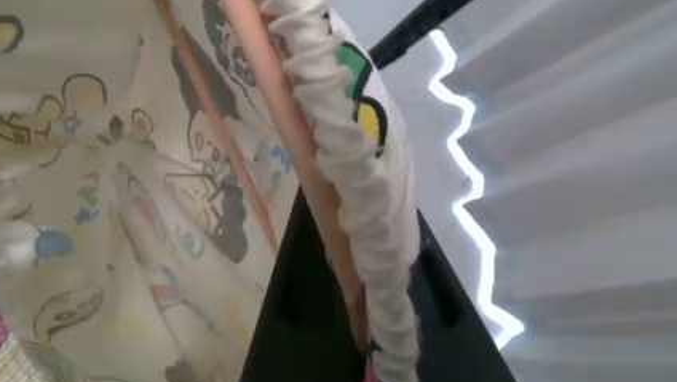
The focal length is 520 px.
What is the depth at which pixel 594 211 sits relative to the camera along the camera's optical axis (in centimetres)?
114.5

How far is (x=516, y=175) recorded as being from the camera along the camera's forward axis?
1.320 metres

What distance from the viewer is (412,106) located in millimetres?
1413

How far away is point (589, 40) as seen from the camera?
1.158 m

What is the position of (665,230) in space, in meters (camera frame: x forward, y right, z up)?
(1.013, 0.610, -0.074)

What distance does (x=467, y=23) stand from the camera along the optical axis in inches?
56.92

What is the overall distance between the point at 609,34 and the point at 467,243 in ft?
1.918

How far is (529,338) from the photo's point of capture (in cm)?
128.6

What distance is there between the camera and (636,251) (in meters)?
1.059

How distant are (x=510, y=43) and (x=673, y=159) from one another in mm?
478

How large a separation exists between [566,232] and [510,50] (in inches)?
18.33

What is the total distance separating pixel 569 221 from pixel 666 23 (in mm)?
441

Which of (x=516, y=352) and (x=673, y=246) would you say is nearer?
(x=673, y=246)

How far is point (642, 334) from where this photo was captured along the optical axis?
3.468 feet

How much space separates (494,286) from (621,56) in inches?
23.96

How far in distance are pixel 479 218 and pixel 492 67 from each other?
0.392 metres

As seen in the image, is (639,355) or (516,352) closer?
(639,355)

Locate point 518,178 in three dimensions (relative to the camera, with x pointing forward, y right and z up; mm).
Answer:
(1308, 437, 34)

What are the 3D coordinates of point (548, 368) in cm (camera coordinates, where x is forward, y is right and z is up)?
(120.4, 46.8, -39.7)

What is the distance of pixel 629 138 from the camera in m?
1.071
